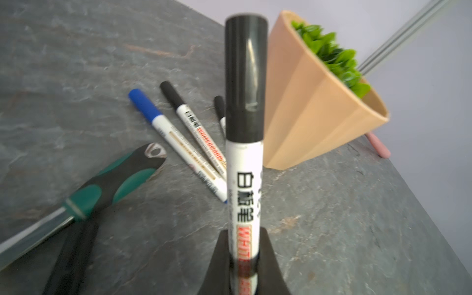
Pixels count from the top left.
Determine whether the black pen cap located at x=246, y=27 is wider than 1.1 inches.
No.

